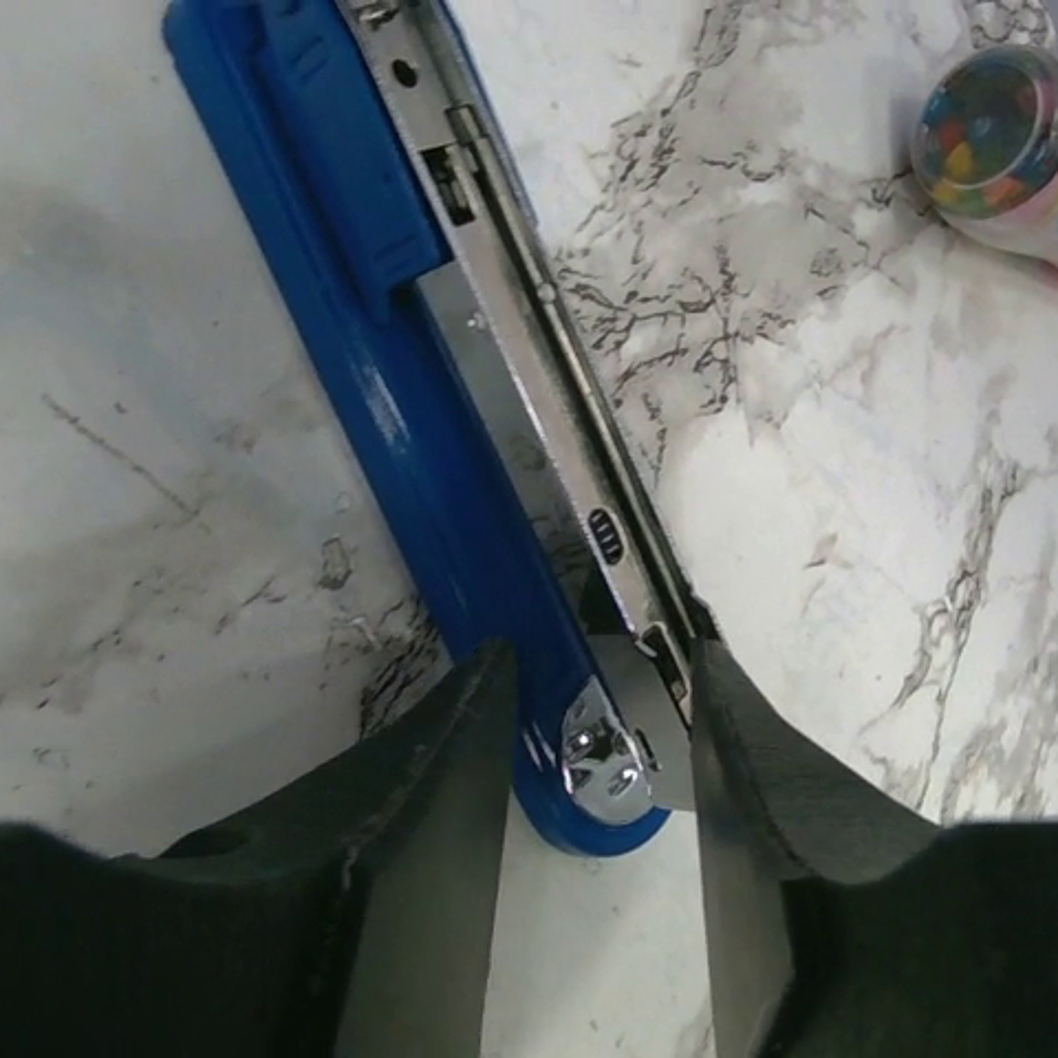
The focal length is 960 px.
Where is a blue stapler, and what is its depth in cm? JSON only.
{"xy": [336, 87], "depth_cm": 12.6}
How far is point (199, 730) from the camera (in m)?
0.131
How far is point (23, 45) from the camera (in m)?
0.121
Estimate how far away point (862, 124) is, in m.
0.256
